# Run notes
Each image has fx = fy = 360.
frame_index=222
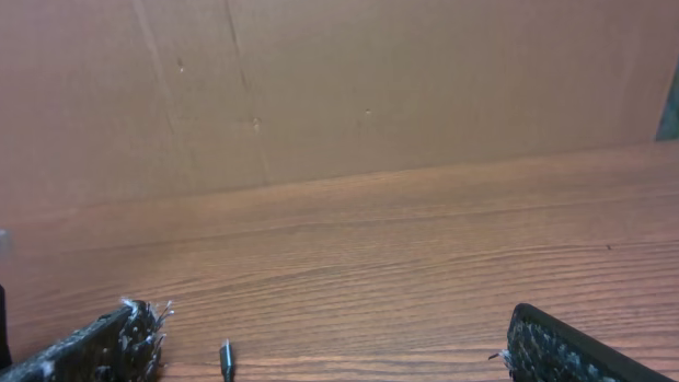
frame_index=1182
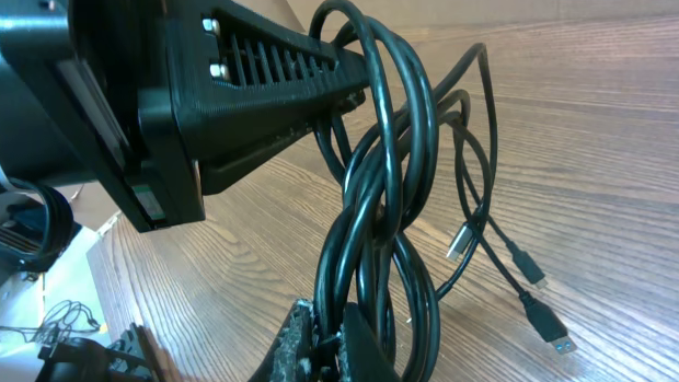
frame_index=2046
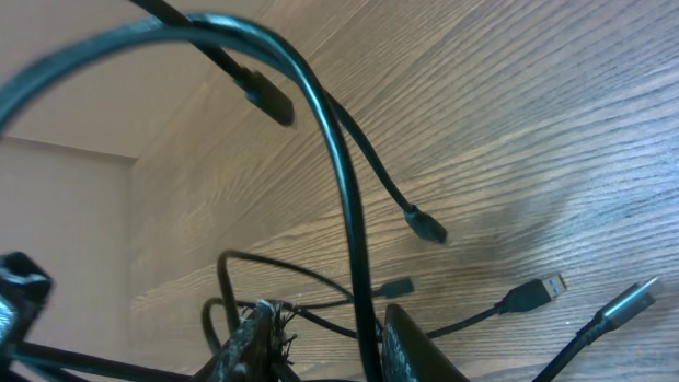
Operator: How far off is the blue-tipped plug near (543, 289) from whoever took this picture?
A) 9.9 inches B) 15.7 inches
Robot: A
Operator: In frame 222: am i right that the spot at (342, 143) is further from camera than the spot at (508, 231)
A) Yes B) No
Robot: A
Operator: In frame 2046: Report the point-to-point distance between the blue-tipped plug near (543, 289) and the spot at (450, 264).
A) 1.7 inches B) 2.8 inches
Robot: B
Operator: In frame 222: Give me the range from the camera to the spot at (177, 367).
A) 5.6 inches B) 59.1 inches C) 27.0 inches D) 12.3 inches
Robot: D
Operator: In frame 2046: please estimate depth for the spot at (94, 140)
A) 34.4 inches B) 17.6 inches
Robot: A
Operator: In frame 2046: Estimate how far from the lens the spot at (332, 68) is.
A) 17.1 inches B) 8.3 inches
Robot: A
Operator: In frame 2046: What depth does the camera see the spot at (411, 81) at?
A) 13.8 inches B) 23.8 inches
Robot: A
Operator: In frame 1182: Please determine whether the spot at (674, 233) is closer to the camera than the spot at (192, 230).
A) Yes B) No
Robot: A
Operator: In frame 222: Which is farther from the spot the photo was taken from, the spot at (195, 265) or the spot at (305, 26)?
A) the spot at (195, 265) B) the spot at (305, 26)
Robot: B
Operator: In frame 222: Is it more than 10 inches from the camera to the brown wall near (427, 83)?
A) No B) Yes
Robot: B
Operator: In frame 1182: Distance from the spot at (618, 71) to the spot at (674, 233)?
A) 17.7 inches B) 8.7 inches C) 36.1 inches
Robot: B
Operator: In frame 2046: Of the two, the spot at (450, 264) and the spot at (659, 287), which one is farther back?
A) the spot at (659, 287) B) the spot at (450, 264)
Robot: B
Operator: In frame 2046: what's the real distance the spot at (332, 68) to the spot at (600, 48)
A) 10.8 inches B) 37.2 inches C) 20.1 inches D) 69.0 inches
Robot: A
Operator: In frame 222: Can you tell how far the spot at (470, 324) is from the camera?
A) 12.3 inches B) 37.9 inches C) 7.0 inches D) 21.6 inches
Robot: A
